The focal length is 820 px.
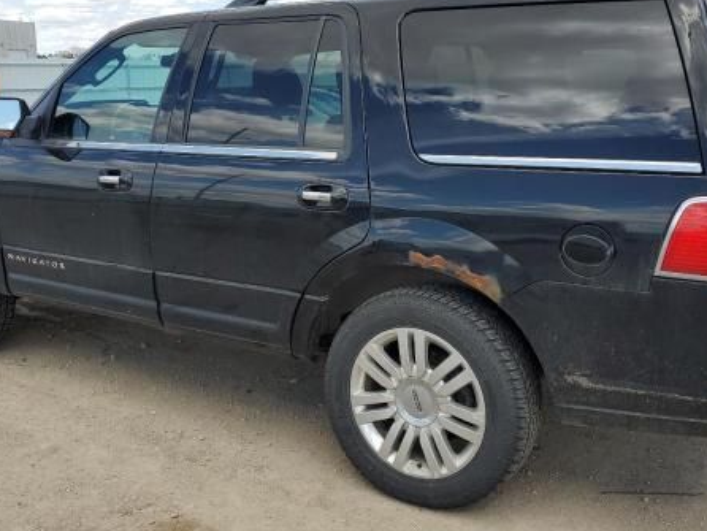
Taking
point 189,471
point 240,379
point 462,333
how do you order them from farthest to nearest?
point 240,379, point 189,471, point 462,333

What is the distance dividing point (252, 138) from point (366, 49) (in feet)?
2.03

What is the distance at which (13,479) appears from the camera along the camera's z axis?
3.32 m

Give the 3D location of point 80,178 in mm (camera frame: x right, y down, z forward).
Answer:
(-1301, -415, 3895)

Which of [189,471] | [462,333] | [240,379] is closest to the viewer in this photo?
[462,333]

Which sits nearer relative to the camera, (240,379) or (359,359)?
(359,359)

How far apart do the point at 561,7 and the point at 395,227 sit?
3.11 feet

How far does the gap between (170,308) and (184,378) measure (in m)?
0.82

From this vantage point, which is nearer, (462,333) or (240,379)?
(462,333)

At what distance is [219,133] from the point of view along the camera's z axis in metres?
3.52

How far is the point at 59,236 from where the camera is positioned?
13.2 ft

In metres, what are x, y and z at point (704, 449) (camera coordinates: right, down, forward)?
(1.53, 0.80, 3.65)

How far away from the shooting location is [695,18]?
2.54 metres

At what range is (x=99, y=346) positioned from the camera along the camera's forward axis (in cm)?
491

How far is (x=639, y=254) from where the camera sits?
8.41 ft

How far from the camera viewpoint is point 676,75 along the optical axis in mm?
2542

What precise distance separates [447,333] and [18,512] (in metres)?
1.72

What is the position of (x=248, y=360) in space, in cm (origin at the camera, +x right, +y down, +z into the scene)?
(-60, 54, 470)

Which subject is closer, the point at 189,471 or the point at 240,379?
the point at 189,471

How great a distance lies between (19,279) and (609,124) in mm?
3077

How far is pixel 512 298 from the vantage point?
280 centimetres

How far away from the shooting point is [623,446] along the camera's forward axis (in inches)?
145

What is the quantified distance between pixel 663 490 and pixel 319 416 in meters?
1.55
